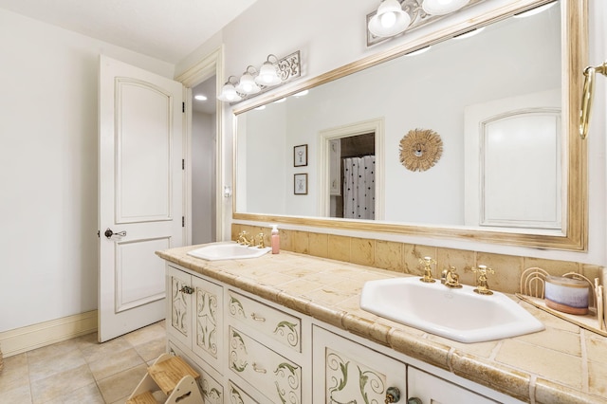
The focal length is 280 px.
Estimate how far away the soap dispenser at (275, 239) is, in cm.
165.1
